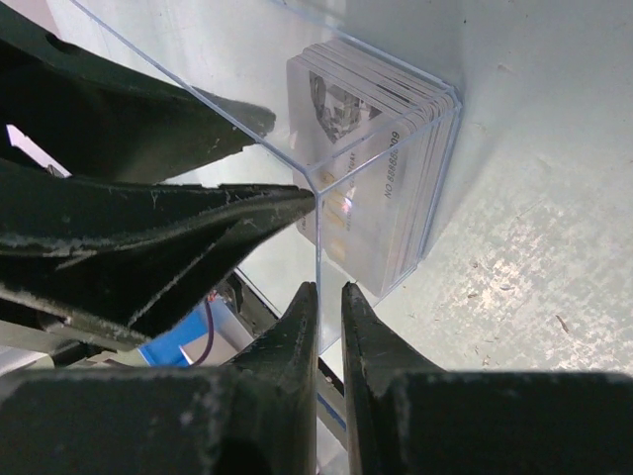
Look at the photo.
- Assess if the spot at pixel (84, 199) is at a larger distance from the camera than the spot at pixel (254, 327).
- nope
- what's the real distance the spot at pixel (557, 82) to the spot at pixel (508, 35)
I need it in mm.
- roughly 18 mm
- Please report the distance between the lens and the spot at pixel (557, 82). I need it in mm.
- roughly 106 mm
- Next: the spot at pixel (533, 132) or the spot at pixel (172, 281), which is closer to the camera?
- the spot at pixel (533, 132)
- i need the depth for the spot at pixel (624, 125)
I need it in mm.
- roughly 99 mm
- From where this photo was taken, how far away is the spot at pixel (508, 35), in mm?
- roughly 109 mm
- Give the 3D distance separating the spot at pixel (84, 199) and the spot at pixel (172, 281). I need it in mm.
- roughly 47 mm
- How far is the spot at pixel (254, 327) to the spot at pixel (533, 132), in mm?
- roughly 416 mm
